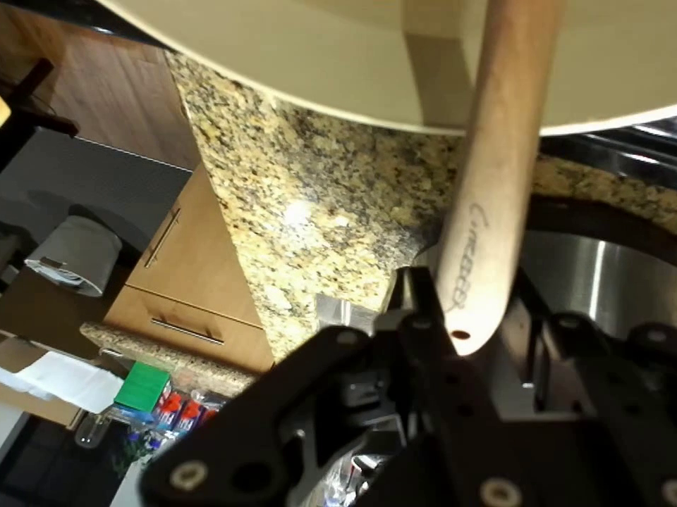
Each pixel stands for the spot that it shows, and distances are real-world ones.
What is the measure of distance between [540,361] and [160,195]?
2.594 meters

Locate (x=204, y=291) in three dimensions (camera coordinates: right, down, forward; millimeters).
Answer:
(-363, 105, 1445)

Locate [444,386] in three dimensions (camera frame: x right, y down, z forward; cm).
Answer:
(2.0, 2.5, 9.5)

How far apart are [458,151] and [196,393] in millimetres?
1409

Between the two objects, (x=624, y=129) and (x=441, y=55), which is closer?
(x=441, y=55)

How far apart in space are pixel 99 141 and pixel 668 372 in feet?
8.190

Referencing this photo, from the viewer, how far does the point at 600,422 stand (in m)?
0.085

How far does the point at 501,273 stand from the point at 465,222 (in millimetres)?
19

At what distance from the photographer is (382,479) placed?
0.273 feet

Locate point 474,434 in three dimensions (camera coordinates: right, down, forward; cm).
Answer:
(2.2, 2.9, 8.1)

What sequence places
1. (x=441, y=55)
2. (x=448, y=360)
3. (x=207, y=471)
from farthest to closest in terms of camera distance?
(x=441, y=55), (x=448, y=360), (x=207, y=471)

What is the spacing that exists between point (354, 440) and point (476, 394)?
1.58 inches

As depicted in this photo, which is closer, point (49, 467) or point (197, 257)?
point (197, 257)

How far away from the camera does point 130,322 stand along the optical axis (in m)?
1.412

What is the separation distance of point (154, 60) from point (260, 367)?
3.500ft

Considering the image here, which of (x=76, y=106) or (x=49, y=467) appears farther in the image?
(x=49, y=467)

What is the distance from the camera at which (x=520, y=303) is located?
0.482 feet

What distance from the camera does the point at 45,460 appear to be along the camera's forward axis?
15.852 ft

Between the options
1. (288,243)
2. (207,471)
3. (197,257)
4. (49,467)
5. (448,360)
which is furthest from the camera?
(49,467)

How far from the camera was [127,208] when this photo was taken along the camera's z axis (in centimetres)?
279.1

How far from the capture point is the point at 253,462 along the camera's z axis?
0.086m

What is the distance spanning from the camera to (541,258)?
12.02 inches

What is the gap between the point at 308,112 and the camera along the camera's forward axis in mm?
360
